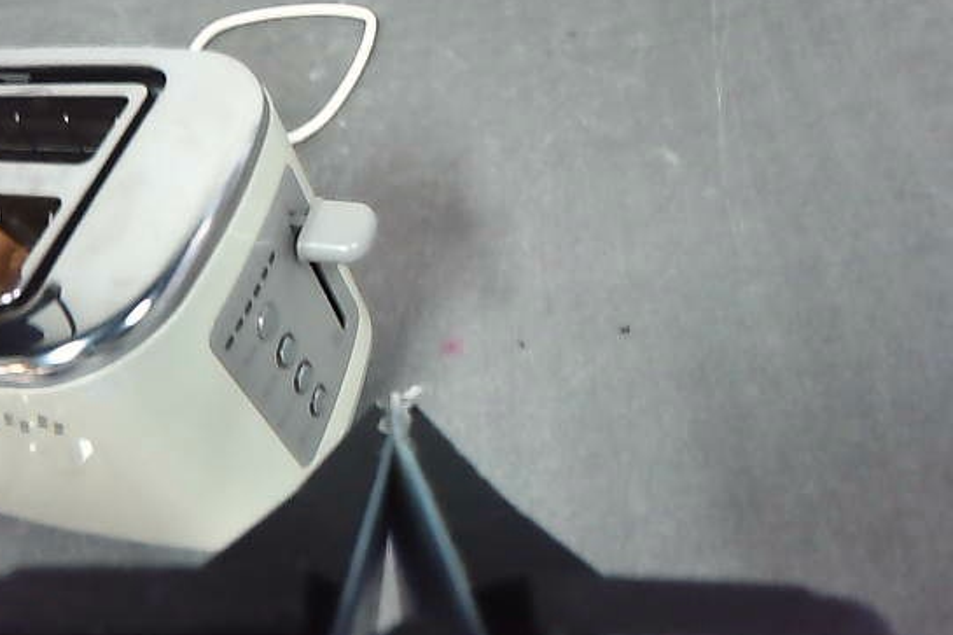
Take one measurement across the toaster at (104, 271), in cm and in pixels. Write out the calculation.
Actual size ≈ 21.0 cm
Edge pixels: (104, 49), (104, 534)
Size in pixels = 534 - 49 = 485 px
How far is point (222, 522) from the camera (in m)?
0.320
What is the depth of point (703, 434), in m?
0.359
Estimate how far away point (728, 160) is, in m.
0.447
